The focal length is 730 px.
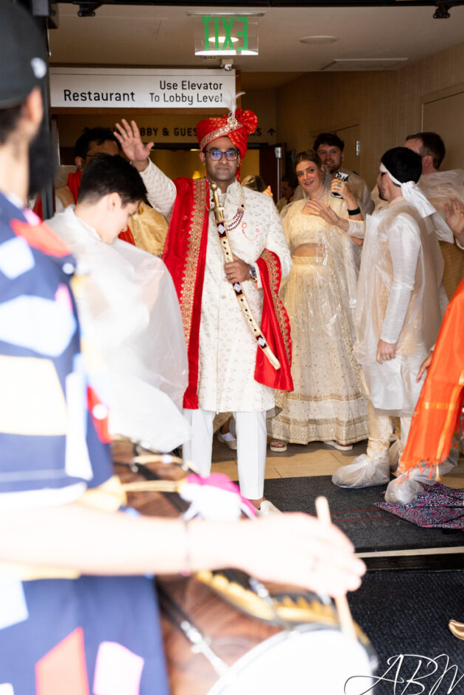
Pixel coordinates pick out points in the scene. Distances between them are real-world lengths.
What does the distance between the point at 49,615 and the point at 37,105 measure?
0.55m

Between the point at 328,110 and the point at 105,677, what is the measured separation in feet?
23.1

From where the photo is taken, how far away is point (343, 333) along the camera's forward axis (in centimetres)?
449

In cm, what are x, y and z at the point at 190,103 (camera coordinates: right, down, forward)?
(-16, -97, 288)

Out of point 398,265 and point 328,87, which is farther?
point 328,87

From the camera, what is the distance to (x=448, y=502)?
3563 millimetres

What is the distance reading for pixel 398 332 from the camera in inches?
138

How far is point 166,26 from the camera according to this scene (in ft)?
12.8

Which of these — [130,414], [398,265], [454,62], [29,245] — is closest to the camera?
[29,245]

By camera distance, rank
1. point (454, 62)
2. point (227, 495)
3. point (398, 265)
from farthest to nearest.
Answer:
point (454, 62) > point (398, 265) > point (227, 495)

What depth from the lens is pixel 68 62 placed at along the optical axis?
4940 mm

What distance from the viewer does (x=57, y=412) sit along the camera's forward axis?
0.70m

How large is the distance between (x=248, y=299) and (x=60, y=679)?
2.60 metres

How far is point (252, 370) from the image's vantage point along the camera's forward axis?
3.33 metres

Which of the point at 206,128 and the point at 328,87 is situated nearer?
the point at 206,128

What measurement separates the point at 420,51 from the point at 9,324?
4796 mm

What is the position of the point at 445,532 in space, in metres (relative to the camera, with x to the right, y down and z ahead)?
(0.93, 0.81, 3.21)

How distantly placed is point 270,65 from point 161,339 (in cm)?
382

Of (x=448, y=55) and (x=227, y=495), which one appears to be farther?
(x=448, y=55)

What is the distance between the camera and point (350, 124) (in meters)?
6.61

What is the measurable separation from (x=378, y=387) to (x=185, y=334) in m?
1.07

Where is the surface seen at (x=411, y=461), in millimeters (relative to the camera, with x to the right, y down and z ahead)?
(564, 358, 2308)

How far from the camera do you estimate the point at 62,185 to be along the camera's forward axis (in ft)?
11.5
